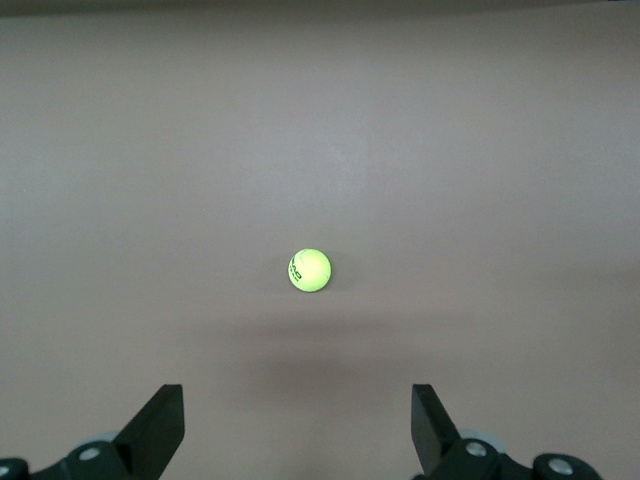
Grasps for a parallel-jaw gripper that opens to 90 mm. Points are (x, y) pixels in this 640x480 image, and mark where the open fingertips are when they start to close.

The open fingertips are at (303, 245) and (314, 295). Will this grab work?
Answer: Yes

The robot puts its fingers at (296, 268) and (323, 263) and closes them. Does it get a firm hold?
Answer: No

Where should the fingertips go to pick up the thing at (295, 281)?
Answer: [[286, 256], [333, 283]]

